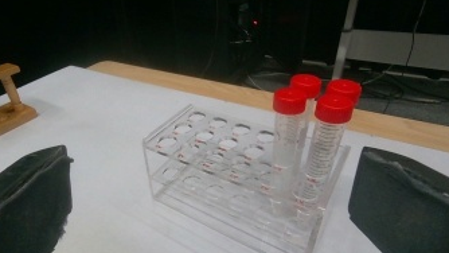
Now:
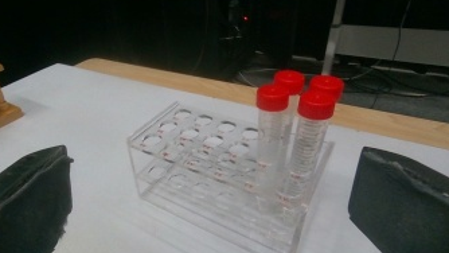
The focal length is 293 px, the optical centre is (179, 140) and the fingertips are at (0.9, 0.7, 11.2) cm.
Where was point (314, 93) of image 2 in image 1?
[333, 97]
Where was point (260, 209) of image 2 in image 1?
[274, 212]
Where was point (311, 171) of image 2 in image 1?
[327, 175]
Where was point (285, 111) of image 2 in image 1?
[302, 114]
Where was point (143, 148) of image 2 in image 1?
[158, 150]
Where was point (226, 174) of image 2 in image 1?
[241, 176]
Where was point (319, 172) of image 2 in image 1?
[335, 176]
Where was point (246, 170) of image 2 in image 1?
[261, 172]
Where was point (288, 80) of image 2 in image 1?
[305, 83]
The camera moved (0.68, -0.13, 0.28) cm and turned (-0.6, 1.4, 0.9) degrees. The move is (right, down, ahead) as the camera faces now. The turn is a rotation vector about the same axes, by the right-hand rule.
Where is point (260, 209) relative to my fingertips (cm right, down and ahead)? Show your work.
In image 1: (274, 212)
Lens distortion: small
Without the rotation = (274, 212) rotated by (0.6, -1.4, -0.9) degrees = (267, 207)
Shift in x = 267 - 260 = 7 px, too small to triangulate
Depth by eye: about 25.5 cm
Right of the camera = (x - centre x) * depth / focal length = (260 - 179) * 25.5 / 293 = 7.0 cm
Down from the camera = (y - centre y) * depth / focal length = (209 - 140) * 25.5 / 293 = 6.0 cm
Offset = (right, down, depth) - fingertips = (7.0, 6.0, 25.5) - (0.9, 0.7, 11.2) = (6.1, 5.3, 14.3) cm
Between the fingers? no
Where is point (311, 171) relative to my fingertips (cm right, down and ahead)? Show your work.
In image 1: (327, 175)
Lens distortion: small
Without the rotation = (327, 175) rotated by (0.6, -1.4, -0.9) degrees = (318, 169)
Shift in x = 318 - 311 = 7 px, too small to triangulate
Depth by eye: about 20.7 cm
Right of the camera = (x - centre x) * depth / focal length = (311 - 179) * 20.7 / 293 = 9.3 cm
Down from the camera = (y - centre y) * depth / focal length = (171 - 140) * 20.7 / 293 = 2.2 cm
Offset = (right, down, depth) - fingertips = (9.3, 2.2, 20.7) - (0.9, 0.7, 11.2) = (8.4, 1.5, 9.5) cm
Between the fingers? no
